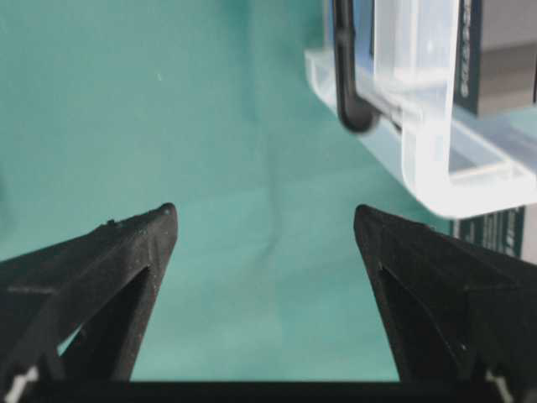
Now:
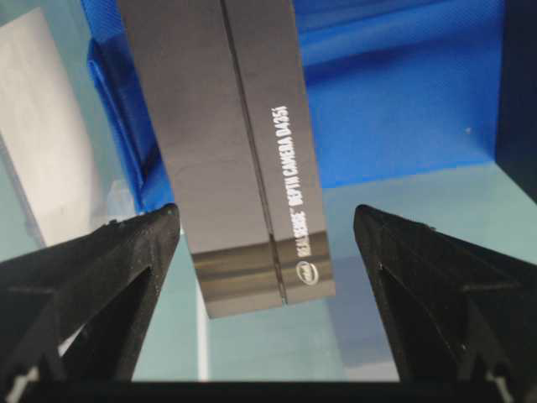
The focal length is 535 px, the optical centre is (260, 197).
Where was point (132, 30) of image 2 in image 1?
out of view
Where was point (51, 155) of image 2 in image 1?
out of view
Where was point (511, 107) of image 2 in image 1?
out of view
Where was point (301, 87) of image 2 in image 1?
out of view
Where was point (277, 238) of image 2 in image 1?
out of view
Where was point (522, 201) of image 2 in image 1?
out of view
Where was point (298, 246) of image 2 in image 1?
out of view
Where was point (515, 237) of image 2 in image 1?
out of view
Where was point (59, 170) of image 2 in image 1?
out of view
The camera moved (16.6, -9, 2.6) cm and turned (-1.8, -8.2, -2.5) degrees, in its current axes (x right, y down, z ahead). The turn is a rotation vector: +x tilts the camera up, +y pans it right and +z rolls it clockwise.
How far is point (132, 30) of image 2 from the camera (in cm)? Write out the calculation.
Same point in image 1: out of view, so can't triangulate
Depth ≈ 16.3 cm
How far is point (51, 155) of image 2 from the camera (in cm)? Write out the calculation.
Same point in image 1: out of view, so can't triangulate
Depth ≈ 18.3 cm
